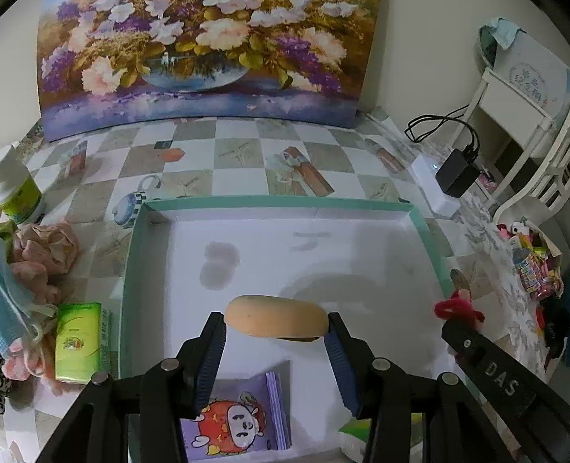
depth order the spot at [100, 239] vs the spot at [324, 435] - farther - the spot at [100, 239]
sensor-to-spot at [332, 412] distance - 14.3 cm
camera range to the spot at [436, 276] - 22.5 cm
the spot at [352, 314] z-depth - 19.6 cm
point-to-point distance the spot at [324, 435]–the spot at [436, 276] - 19.4 cm
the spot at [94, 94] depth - 26.3 cm
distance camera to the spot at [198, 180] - 25.8 cm
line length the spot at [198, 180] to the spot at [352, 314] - 21.1 cm
